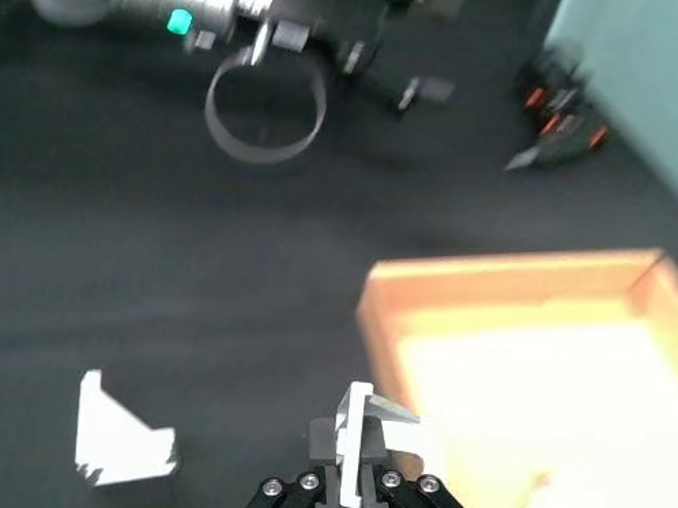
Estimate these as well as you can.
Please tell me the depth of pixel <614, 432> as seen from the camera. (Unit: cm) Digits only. 32.1
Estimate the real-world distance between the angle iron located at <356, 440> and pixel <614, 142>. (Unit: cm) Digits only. 47.7
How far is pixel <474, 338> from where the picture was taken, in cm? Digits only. 34.3
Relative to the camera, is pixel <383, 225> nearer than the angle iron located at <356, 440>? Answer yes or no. no
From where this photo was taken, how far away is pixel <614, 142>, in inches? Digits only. 20.3
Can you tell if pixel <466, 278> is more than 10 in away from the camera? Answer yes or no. yes
